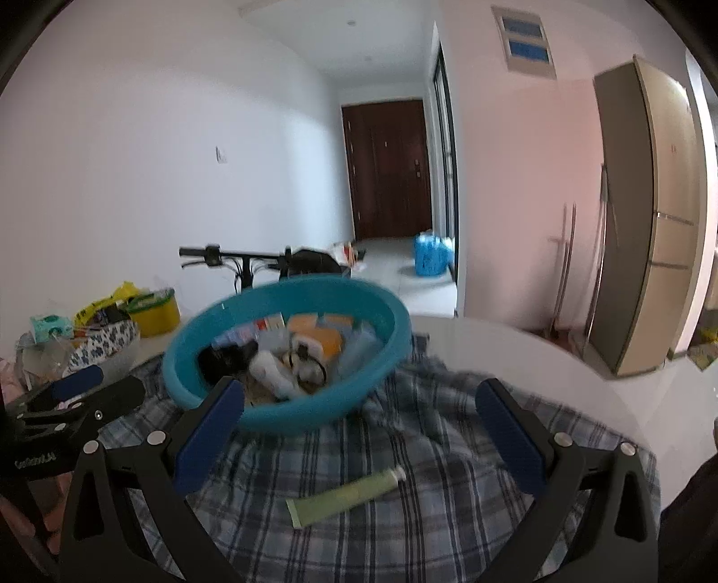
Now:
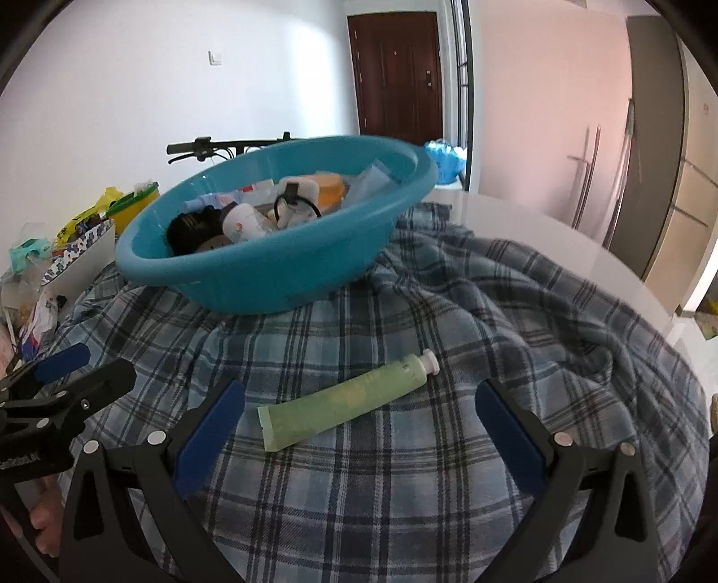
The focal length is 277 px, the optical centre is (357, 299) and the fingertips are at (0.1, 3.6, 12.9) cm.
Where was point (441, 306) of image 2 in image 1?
[409, 436]
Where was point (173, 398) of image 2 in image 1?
[220, 492]
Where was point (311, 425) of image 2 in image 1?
[323, 512]
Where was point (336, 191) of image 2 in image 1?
[335, 345]
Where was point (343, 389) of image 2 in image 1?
[344, 489]
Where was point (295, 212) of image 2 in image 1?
[306, 365]
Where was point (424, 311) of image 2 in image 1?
[398, 438]
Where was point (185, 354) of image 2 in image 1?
[225, 461]
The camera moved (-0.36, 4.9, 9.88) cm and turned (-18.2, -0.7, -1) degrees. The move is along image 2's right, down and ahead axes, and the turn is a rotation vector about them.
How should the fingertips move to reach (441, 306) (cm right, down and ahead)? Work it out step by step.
Same point in image 1: (409, 436)
Lens distortion: too large to triangulate
Depth by eye ≈ 18.6 cm
Right of the camera ≈ 5.8 cm
Down from the camera ≈ 0.4 cm
Offset = (right, down, depth) − fingertips = (5.8, 0.4, 18.6) − (0.1, 3.6, 12.9) = (5.7, -3.2, 5.7) cm
Between the fingers? no
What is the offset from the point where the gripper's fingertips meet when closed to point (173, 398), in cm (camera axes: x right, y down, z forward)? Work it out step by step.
Same point in image 1: (220, 492)
Lens distortion: too large to triangulate
Depth by eye ≈ 16.8 cm
Right of the camera ≈ -14.2 cm
Down from the camera ≈ 7.6 cm
Offset = (right, down, depth) − fingertips = (-14.2, 7.6, 16.8) − (0.1, 3.6, 12.9) = (-14.3, 4.0, 3.9) cm
Between the fingers? no
